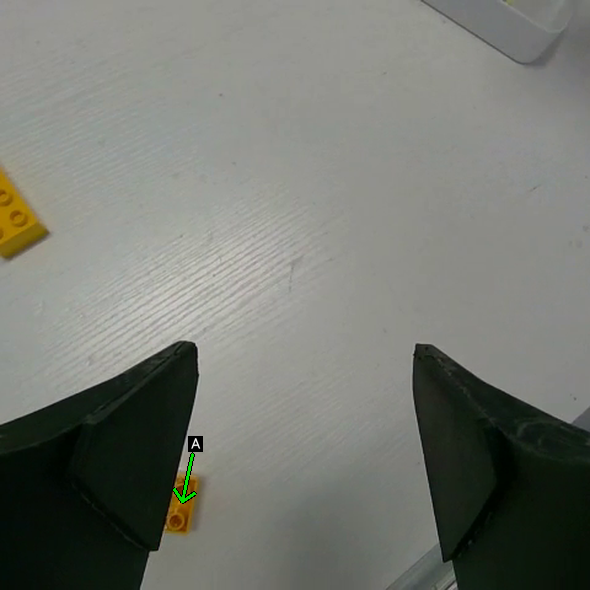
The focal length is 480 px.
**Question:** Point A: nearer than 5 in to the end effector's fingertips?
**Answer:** no

